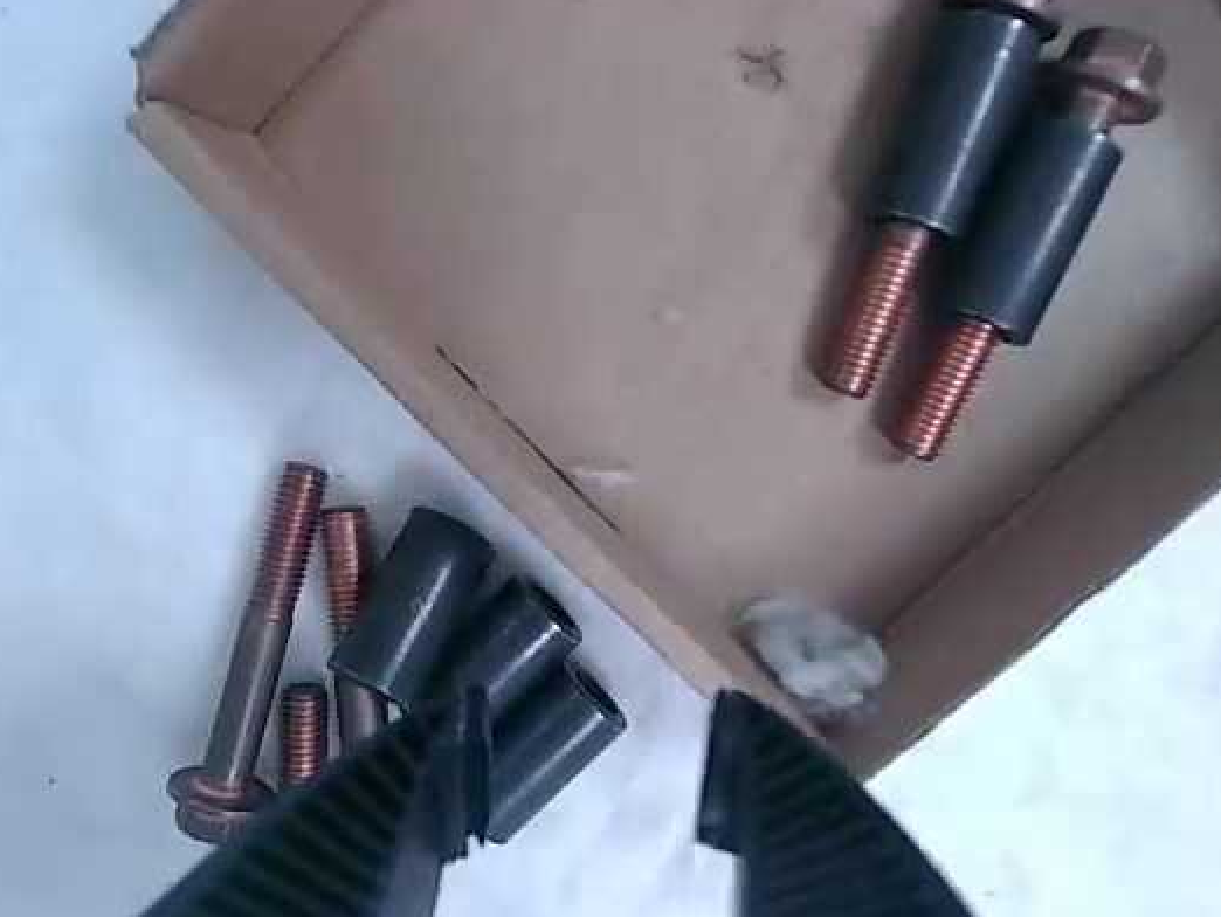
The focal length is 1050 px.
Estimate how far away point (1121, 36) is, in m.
0.17
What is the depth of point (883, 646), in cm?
20.2
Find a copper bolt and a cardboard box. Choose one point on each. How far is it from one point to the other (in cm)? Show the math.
Copper bolt: at (885, 291), depth ~ 18.6 cm
Cardboard box: at (569, 228), depth ~ 19.2 cm
Gap across the image ~ 5.7 cm
Depth gap = 19.2 - 18.6 = 0.6 cm
Total distance = sqrt(gap across the image**2 + depth gap**2) = sqrt(5.7**2 + 0.6**2) = 5.7 cm
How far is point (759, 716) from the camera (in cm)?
12.1
